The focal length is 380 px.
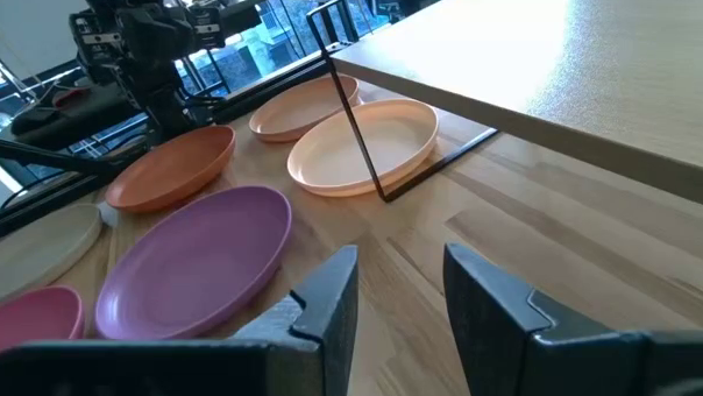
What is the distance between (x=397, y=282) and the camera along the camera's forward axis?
294 mm

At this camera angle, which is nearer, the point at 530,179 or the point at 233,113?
the point at 530,179

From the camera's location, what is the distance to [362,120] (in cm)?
53.3

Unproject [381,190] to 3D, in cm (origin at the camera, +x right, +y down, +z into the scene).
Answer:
(3.0, -0.8, 37.6)

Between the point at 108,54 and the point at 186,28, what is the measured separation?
122mm

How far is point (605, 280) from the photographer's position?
238 millimetres

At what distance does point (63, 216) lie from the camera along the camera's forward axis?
0.62m

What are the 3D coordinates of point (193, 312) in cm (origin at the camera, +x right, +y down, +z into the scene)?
(-13.9, 10.1, 33.8)

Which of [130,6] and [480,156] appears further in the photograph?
[130,6]

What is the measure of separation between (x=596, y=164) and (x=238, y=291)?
29.8 cm

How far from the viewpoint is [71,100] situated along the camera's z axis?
39.63 inches

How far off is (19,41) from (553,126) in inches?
137.64

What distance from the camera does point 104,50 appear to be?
1.619 ft

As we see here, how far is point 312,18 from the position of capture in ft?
0.94

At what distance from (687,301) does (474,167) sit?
0.654 feet

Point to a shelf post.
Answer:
(357,132)

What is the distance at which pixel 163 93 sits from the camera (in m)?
0.65

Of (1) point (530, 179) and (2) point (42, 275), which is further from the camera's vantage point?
(2) point (42, 275)
